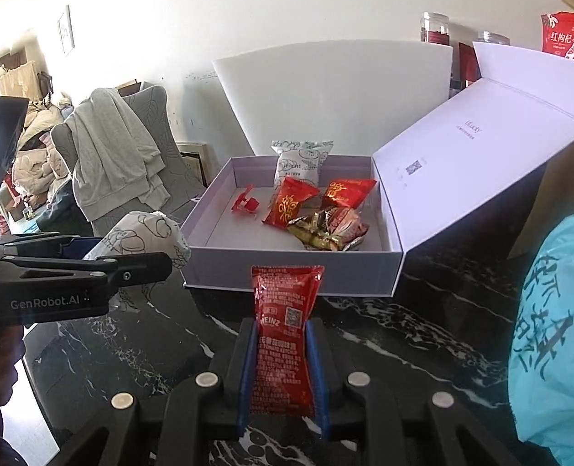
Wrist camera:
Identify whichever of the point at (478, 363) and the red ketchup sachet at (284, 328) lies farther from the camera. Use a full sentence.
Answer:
Given the point at (478, 363) and the red ketchup sachet at (284, 328), the farther one from the lens is the point at (478, 363).
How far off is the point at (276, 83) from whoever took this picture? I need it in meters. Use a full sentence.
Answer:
In this image, the depth of the point at (276, 83) is roughly 0.394 meters.
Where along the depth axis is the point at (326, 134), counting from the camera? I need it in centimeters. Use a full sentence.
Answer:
The depth of the point at (326, 134) is 44.7 centimeters.
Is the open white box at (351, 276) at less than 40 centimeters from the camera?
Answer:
yes
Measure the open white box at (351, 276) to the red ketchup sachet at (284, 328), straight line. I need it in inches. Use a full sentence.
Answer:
The real-world distance between the open white box at (351, 276) and the red ketchup sachet at (284, 328) is approximately 5.8 inches.
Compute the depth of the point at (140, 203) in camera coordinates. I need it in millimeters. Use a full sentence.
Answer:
The z-distance from the camera to the point at (140, 203) is 863 millimeters.
